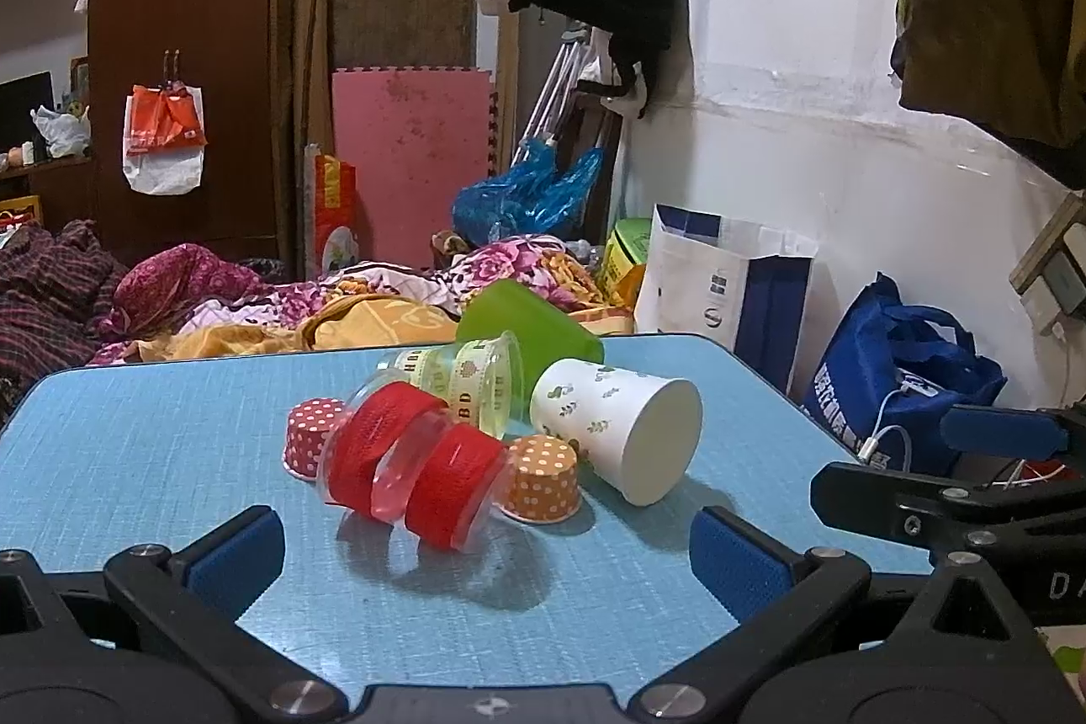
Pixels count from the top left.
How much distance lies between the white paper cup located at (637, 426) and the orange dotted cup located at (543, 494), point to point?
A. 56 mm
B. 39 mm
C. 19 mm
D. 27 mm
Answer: A
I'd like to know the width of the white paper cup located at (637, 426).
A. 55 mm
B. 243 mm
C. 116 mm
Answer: A
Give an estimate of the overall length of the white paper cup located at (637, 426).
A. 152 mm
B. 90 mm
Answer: B
